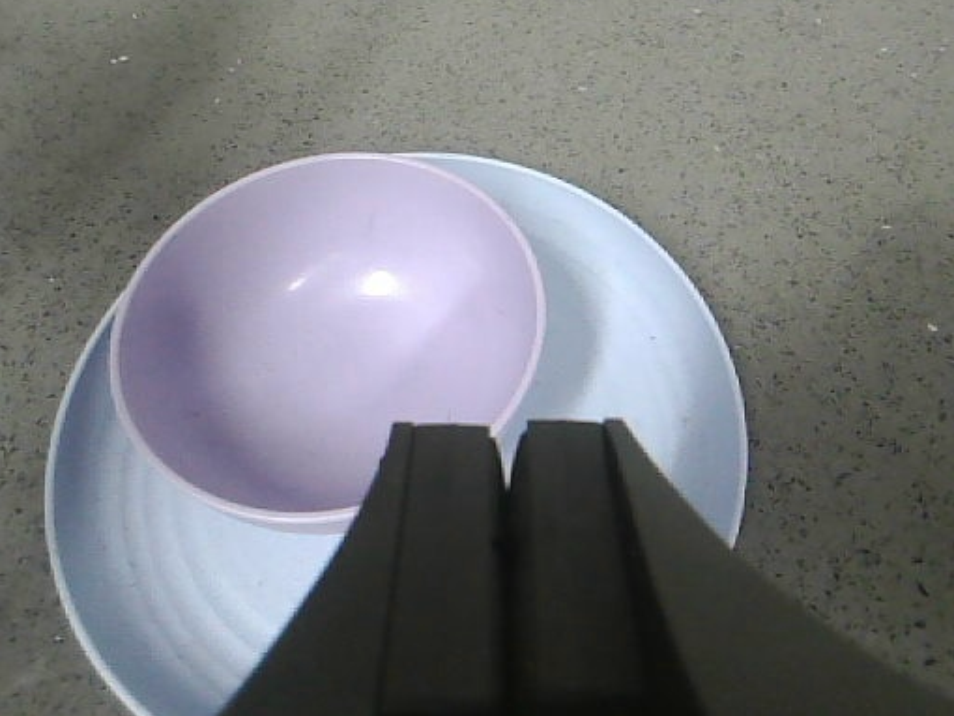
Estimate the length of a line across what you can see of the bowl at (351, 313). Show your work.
Actual span ≈ 13.2 cm
Opposite edges: (140, 445), (508, 216)
Span in pixels = √((508 − 140)² + (445 − 216)²) = 433 px
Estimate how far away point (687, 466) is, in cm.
30.7
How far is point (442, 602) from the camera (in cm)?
8.1
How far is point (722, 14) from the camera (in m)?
0.470
